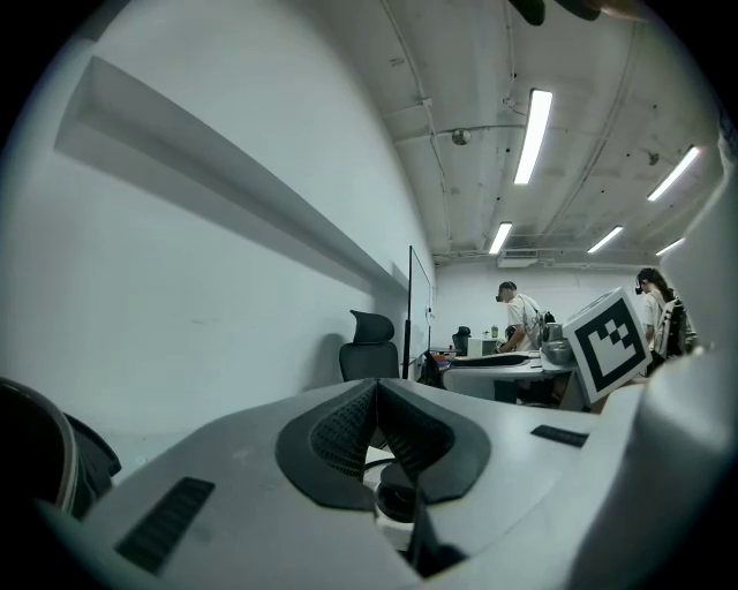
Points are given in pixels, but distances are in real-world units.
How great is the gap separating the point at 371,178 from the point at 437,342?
13.703ft

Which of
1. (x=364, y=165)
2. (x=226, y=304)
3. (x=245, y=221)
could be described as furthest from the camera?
(x=364, y=165)

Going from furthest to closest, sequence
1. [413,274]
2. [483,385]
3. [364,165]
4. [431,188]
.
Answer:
[431,188]
[413,274]
[364,165]
[483,385]

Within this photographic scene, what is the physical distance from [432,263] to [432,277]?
0.471 m

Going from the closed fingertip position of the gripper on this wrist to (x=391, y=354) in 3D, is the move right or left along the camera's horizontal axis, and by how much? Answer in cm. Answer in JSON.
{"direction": "right", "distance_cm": 10.3}

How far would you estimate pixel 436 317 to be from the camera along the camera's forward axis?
444.6 cm

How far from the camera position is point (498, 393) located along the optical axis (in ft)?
0.381

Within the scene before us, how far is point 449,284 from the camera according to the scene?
4.535m

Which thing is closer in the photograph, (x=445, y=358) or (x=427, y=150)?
(x=427, y=150)

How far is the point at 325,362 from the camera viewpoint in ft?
2.720

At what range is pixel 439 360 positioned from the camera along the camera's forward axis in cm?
256.1

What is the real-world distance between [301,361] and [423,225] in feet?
10.223

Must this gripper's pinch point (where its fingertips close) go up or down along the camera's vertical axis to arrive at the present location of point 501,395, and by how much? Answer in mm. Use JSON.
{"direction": "down", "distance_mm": 33}

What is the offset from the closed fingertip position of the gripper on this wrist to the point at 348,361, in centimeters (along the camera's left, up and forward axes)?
(10.2, -21.6, 55.6)

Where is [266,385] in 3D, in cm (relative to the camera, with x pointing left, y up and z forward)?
(37.7, -32.9, 52.7)

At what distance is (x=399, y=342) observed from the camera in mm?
1927

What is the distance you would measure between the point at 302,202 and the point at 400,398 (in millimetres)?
626

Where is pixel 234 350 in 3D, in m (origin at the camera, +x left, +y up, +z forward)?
(0.423, -0.175, 0.440)

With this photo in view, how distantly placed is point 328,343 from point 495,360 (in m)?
0.787

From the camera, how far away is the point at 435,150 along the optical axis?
1540 millimetres

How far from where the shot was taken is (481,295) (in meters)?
4.104

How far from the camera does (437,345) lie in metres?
4.233

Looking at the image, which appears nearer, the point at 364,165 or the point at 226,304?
the point at 226,304

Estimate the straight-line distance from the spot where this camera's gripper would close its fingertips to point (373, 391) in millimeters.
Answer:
16

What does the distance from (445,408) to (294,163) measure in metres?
0.683

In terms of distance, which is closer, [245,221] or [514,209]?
[245,221]

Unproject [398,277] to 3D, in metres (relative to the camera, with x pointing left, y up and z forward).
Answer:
(-0.218, 0.141, 1.435)
